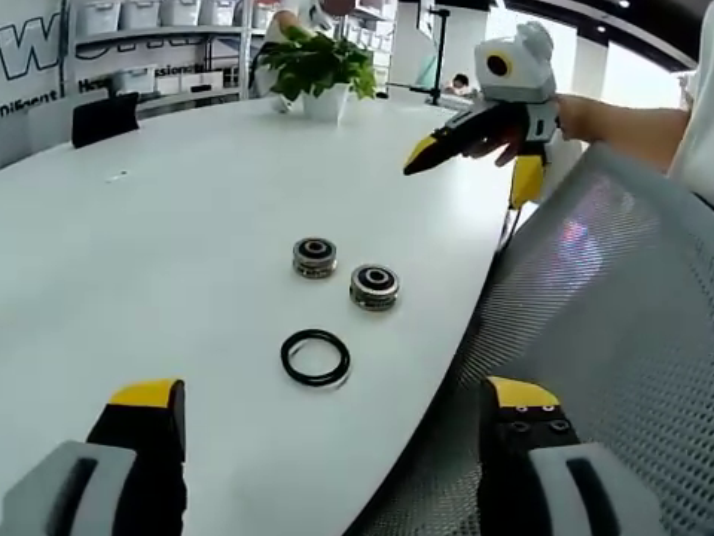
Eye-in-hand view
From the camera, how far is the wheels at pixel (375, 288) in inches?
10.1
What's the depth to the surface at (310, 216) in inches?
14.9
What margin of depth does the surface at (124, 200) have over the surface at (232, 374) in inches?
6.6
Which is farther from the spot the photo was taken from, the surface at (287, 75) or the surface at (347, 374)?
surface at (287, 75)
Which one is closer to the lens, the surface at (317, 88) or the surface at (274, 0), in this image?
surface at (317, 88)
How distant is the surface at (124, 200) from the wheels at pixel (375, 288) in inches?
15.1
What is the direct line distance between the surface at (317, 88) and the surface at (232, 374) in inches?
34.0
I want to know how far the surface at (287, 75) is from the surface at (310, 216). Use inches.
26.5
